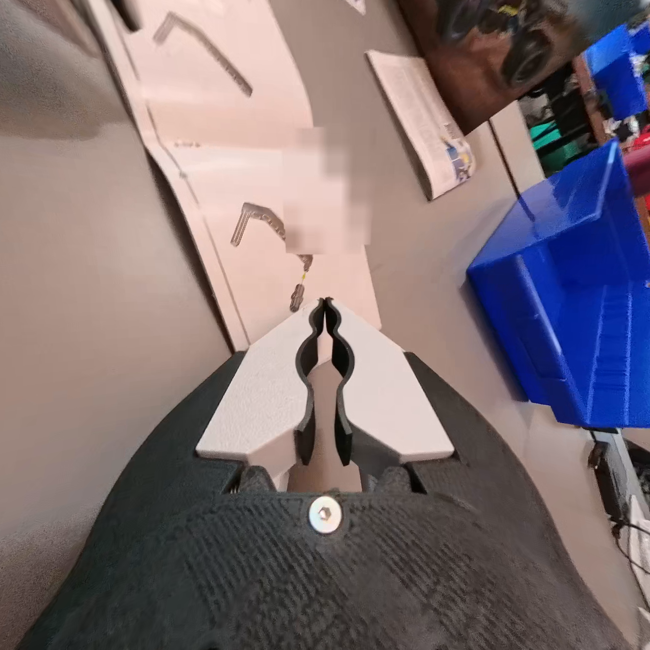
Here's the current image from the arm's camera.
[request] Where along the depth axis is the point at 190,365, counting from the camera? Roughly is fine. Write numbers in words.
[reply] five inches
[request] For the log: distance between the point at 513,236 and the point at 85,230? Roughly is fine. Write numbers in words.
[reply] thirteen inches
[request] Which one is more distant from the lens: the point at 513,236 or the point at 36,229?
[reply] the point at 513,236
